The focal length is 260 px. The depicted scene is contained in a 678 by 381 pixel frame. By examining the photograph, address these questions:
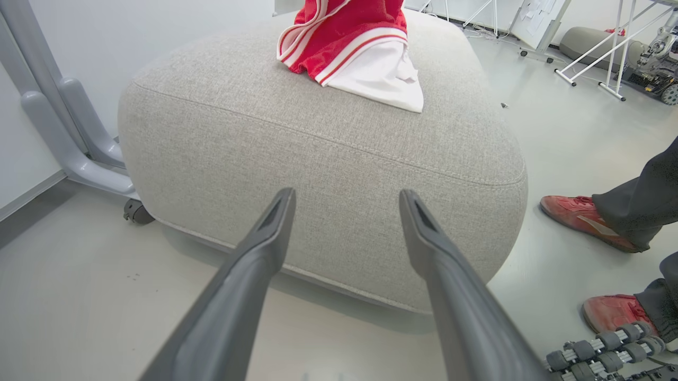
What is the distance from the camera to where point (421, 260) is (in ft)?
0.28

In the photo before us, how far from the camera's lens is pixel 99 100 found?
0.53 metres

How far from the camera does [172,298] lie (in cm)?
42.2

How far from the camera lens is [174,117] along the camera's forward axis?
0.29 meters

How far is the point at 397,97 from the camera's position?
30.0 cm

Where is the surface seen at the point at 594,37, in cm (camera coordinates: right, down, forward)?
(236.3, -135.7, 225.6)

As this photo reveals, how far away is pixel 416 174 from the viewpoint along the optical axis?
0.26 m

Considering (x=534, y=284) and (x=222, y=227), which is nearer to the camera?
(x=222, y=227)

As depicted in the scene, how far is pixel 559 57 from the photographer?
2.54 metres

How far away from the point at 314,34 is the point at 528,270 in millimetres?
664

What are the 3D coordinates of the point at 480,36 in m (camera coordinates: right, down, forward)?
(1.507, -1.578, 2.719)

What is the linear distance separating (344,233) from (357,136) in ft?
0.36

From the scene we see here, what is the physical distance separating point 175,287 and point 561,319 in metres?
0.74

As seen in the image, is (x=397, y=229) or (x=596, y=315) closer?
(x=397, y=229)

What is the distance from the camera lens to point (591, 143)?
1.17m

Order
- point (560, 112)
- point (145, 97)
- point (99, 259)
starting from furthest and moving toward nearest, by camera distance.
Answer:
point (560, 112)
point (99, 259)
point (145, 97)

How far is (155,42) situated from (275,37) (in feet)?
1.45

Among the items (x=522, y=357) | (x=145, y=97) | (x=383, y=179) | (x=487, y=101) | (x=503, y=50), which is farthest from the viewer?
(x=503, y=50)

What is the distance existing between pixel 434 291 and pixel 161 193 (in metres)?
0.39

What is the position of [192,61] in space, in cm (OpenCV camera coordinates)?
(-18.6, -15.5, 32.1)

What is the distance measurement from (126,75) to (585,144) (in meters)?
1.71

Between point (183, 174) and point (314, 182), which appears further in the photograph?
point (183, 174)

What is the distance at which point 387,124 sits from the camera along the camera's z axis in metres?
0.28
